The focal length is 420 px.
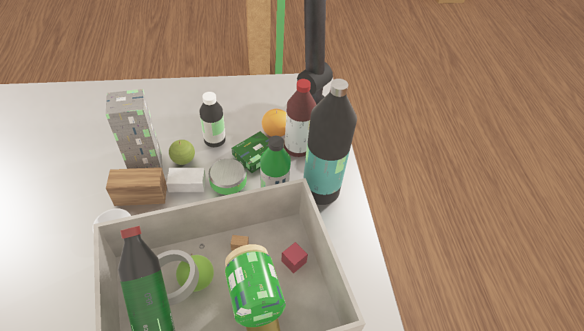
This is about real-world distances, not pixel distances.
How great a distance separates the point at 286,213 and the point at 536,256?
153.2 cm

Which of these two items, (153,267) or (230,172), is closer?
(153,267)

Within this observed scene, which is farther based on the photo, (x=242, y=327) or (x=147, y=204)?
(x=147, y=204)

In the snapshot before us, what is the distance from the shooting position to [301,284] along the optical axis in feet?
2.698

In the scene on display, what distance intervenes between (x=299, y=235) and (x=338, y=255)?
0.090 meters

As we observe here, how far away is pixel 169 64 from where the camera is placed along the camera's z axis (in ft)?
8.631

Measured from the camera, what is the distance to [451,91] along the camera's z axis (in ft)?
8.558

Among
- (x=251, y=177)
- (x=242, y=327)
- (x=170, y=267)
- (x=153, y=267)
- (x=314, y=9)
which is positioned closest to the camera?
(x=153, y=267)

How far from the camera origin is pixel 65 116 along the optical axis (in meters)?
1.080

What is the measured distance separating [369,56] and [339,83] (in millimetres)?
2182

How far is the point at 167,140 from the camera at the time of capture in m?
1.046

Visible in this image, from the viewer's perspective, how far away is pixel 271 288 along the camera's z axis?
0.653 metres

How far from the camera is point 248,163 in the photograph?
97.9 centimetres

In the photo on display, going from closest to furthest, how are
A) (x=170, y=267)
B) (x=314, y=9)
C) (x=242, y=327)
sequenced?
(x=242, y=327), (x=170, y=267), (x=314, y=9)

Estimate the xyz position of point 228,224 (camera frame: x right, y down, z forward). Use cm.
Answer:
(-13.1, 12.2, 87.2)

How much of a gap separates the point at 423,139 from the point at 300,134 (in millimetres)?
1539

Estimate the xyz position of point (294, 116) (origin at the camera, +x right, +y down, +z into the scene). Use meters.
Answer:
(0.005, -0.109, 0.932)

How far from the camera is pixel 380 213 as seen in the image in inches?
79.03

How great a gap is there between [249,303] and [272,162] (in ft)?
0.956

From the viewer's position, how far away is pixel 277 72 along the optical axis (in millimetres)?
2561

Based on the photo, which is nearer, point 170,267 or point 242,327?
point 242,327

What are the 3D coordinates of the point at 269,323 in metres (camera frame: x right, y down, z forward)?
(-0.038, 0.267, 0.710)

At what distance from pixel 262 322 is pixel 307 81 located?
49.4 cm
